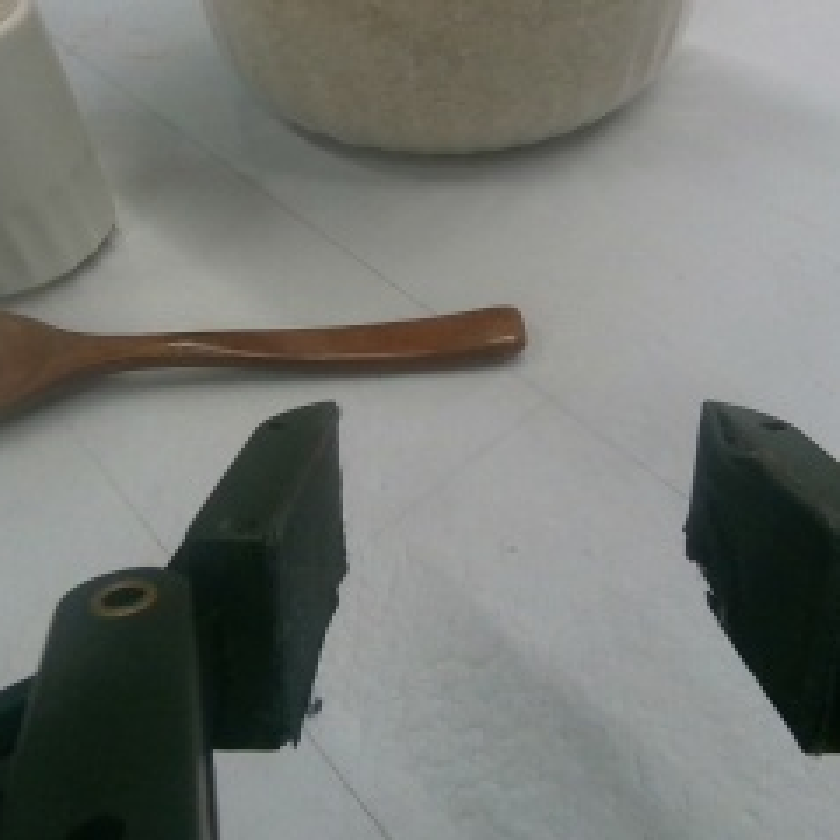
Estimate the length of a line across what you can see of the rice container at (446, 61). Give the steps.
Actual size ≈ 13.5 cm
Opposite edges: (243, 77), (656, 77)
Apparent size = 656 - 243 = 413 px
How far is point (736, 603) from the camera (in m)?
0.087
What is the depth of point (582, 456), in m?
0.179
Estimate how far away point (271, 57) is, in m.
0.231
